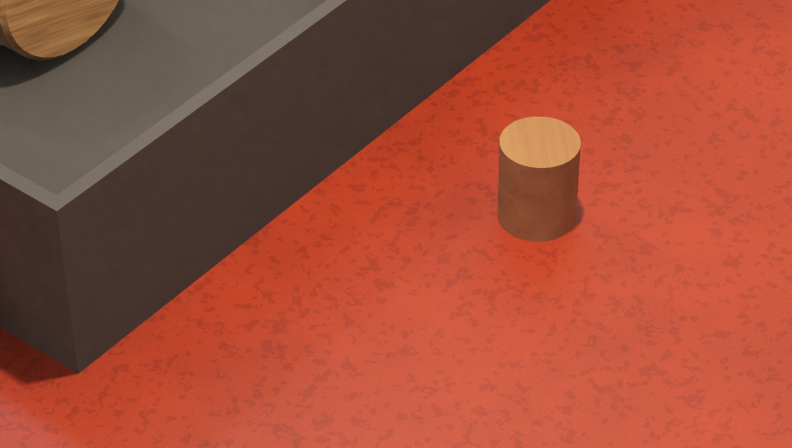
the spot at pixel (398,92) / the cylinder at pixel (538,178) distance: 9 centimeters
the cylinder at pixel (538,178) depth from viewpoint: 86 centimeters
the spot at pixel (44,342) distance to camera: 83 centimeters
camera depth of the spot at pixel (253,165): 86 centimeters
the spot at pixel (124,306) camera range: 84 centimeters
